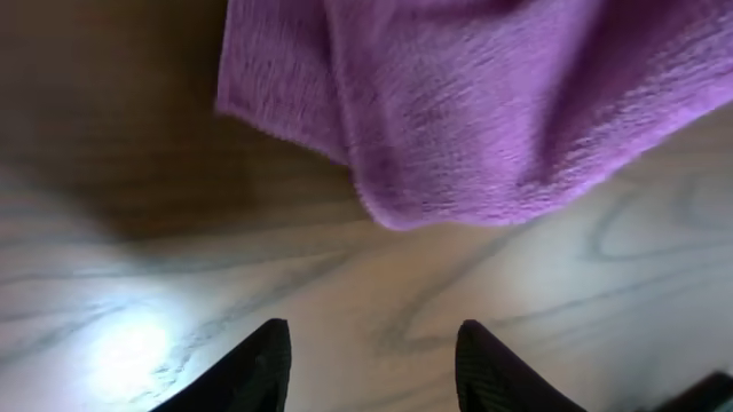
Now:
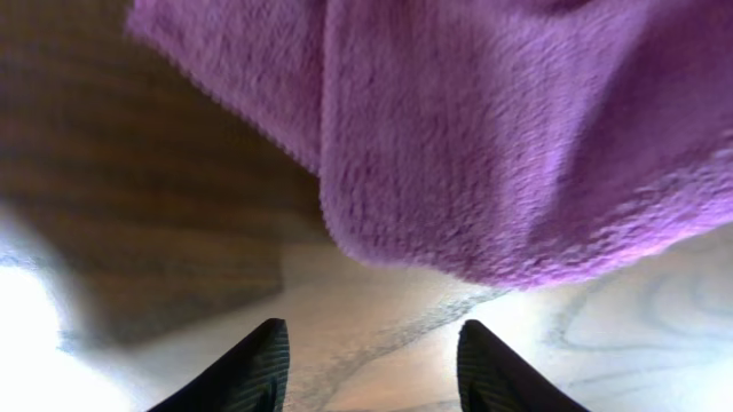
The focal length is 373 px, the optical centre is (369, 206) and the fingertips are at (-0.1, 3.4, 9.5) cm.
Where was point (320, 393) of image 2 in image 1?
[396, 329]
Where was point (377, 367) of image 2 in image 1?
[437, 302]
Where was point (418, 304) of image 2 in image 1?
[459, 248]
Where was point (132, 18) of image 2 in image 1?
[217, 103]
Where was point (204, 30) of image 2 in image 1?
[259, 94]
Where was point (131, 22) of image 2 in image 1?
[216, 106]
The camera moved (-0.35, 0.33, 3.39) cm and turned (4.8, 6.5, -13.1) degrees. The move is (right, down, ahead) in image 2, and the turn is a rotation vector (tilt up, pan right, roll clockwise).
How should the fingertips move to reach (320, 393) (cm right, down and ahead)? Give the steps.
In image 1: (396, 329)
Lens distortion: small
Without the rotation = (396, 329) rotated by (-4.8, -6.5, 13.1) degrees = (321, 363)
Disparity in y = 363 - 393 = -30 px
Pixels from centre = 363 - 206 = 157 px
Depth = (focal length * move down - pixels from centre * move ahead) / disparity = (373 * 0.33 - 157 * 3.39) / (-30) = (123.09 - 532.23) / (-30) = -409.14 / (-30) = 13.6 cm
Right of the camera = (x - centre x) * depth / focal length = (320 - 369) * 13.6 / 373 = -1.8 cm
Down from the camera = (y - centre y) * depth / focal length = (393 - 206) * 13.6 / 373 = 6.8 cm
Offset = (right, down, depth) - fingertips = (-1.8, 6.8, 13.6) - (-0.1, 3.4, 9.5) = (-1.7, 3.4, 4.1) cm
Is that point where the fingertips would close? no
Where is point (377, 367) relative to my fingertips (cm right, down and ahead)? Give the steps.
In image 1: (437, 302)
Lens distortion: small
Without the rotation = (437, 302) rotated by (-4.8, -6.5, 13.1) degrees = (368, 343)
Disparity in y = 343 - 367 = -24 px
Pixels from centre = 343 - 206 = 137 px
Depth = (focal length * move down - pixels from centre * move ahead) / disparity = (373 * 0.33 - 137 * 3.39) / (-24) = (123.09 - 464.43) / (-24) = -341.34 / (-24) = 14.2 cm
Right of the camera = (x - centre x) * depth / focal length = (377 - 369) * 14.2 / 373 = 0.3 cm
Down from the camera = (y - centre y) * depth / focal length = (367 - 206) * 14.2 / 373 = 6.1 cm
Offset = (right, down, depth) - fingertips = (0.3, 6.1, 14.2) - (-0.1, 3.4, 9.5) = (0.4, 2.7, 4.7) cm
Is that point where the fingertips would close? no
